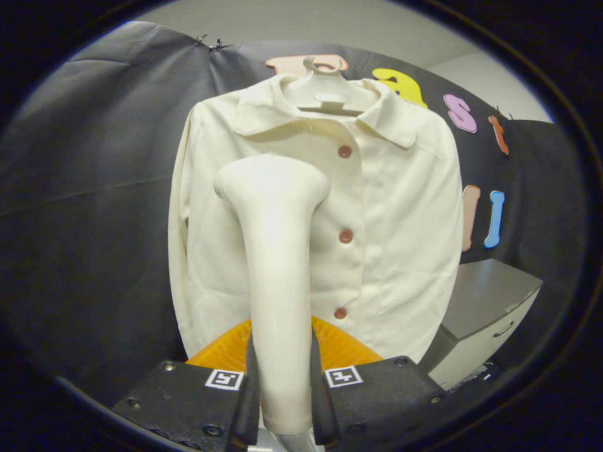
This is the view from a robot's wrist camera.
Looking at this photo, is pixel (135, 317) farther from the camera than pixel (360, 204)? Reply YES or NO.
YES
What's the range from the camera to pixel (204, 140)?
8.3 in
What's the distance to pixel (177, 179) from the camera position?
8.9 in
